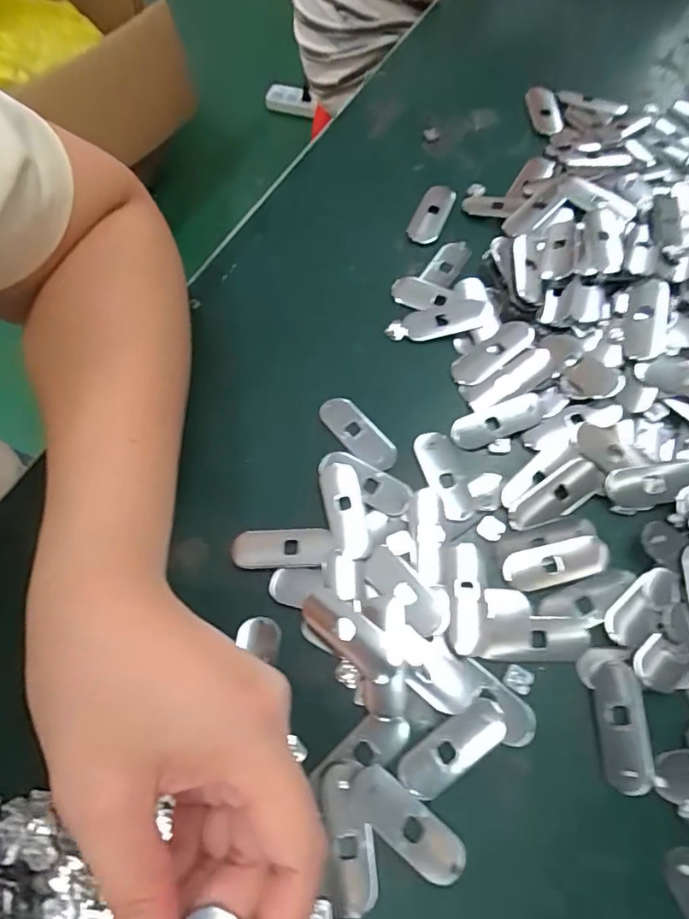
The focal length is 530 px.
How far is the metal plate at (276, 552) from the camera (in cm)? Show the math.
Endpoints: (231, 551), (333, 547)
Real span ≈ 5.0 cm
Span in the image = √((333 − 231)² + (551 − 547)²) = 102 px
Distance from the camera = focal length × real span ÷ span in the image = 530 × 5.0 ÷ 102 = 26.0 cm
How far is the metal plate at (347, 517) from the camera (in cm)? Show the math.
Endpoints: (334, 462), (356, 560)
Real span ≈ 5.0 cm
Span in the image = √((356 − 334)² + (560 − 462)²) = 100 px
Distance from the camera = focal length × real span ÷ span in the image = 530 × 5.0 ÷ 100 = 26.5 cm
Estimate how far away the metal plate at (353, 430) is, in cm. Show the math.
Endpoints: (324, 402), (391, 468)
Real span ≈ 5.0 cm
Span in the image = √((391 − 324)² + (468 − 402)²) = 94 px
Distance from the camera = focal length × real span ÷ span in the image = 530 × 5.0 ÷ 94 = 28.2 cm
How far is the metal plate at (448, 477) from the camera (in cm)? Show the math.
Endpoints: (427, 433), (464, 522)
Real span ≈ 5.0 cm
Span in the image = √((464 − 427)² + (522 − 433)²) = 96 px
Distance from the camera = focal length × real span ÷ span in the image = 530 × 5.0 ÷ 96 = 27.6 cm
